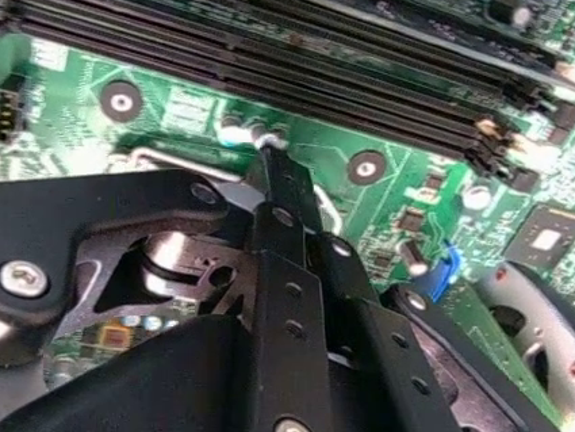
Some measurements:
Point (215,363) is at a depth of 8.0 cm.
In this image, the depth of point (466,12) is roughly 14.5 cm.
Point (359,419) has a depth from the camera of 8.4 cm.
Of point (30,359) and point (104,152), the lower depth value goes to point (30,359).
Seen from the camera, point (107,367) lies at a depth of 7.0 cm.
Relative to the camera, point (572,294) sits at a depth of 20.8 cm.
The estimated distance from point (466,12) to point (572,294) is 11.9 cm.
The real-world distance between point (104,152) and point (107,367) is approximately 9.4 cm.
